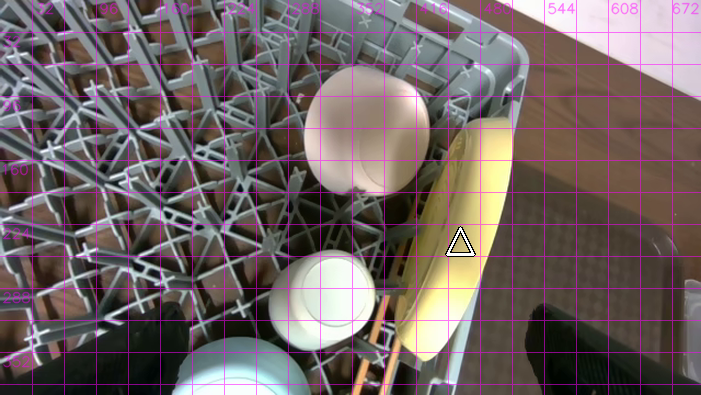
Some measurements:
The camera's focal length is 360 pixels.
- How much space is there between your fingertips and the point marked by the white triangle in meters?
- 0.113 m
